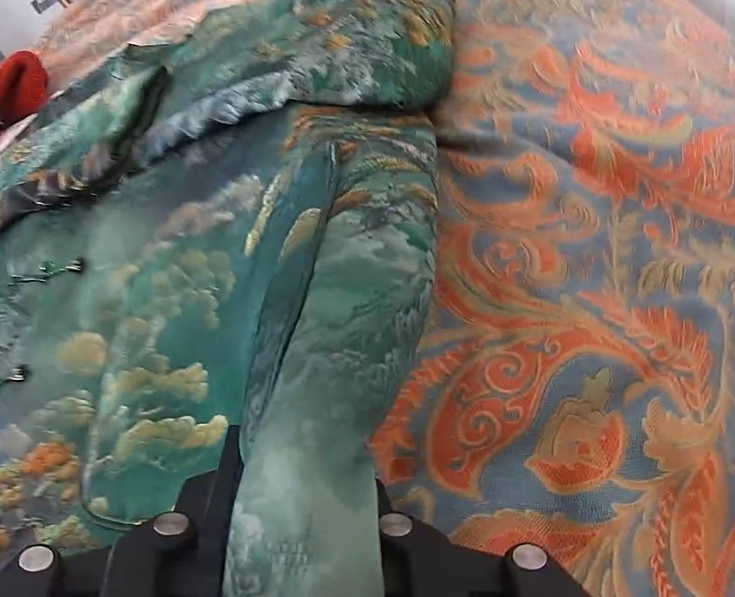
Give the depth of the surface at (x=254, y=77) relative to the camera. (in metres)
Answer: about 0.272 m
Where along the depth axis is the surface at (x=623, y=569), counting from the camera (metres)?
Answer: about 0.112 m
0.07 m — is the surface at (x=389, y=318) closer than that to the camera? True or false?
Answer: false
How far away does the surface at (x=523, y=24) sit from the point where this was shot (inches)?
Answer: about 12.7 in
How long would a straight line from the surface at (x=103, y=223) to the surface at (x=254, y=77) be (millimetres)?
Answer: about 144 mm
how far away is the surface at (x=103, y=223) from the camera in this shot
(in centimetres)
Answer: about 25.7 cm
